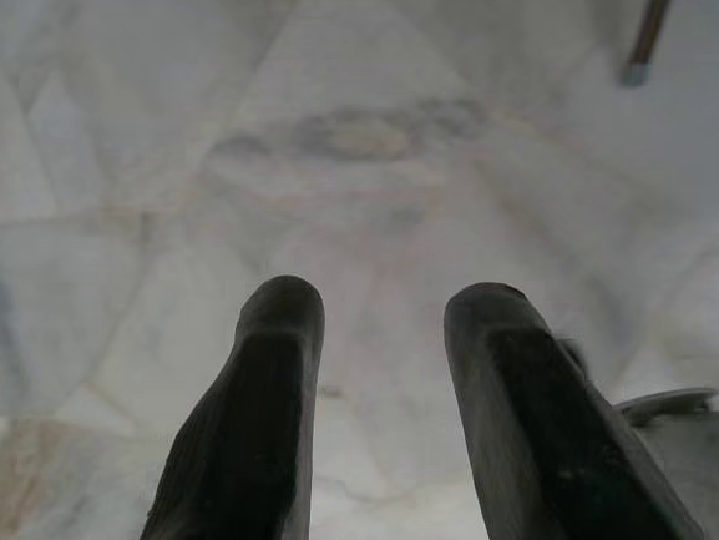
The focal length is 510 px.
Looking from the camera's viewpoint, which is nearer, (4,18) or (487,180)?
(487,180)

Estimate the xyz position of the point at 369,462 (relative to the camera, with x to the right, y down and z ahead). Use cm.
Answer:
(1.2, 23.0, 60.2)

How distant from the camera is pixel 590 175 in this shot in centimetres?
57.4

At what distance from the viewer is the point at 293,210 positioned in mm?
635

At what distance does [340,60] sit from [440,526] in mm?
576

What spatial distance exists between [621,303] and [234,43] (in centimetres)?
60.5

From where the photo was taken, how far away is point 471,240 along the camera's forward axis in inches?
23.36

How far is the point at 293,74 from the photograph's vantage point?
658mm

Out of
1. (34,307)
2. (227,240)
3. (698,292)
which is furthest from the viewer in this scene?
(34,307)

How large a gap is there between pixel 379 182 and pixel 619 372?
0.346m

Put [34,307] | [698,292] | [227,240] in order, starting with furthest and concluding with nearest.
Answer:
[34,307] > [227,240] > [698,292]

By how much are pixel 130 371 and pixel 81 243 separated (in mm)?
211

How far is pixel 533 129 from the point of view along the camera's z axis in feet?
1.927

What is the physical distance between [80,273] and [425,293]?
500mm

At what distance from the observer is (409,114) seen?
0.614 metres

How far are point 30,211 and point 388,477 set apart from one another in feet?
2.187

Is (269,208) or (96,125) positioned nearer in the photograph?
(269,208)

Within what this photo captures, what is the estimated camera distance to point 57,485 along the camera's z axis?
68.1cm

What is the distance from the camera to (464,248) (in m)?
0.594

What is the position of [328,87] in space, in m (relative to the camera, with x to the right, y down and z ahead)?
(-0.039, -0.228, 0.639)

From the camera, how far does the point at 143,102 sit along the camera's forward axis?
0.752 metres

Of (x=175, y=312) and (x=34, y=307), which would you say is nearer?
(x=175, y=312)

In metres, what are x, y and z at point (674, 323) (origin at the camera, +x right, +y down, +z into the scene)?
(0.342, 0.058, 0.554)
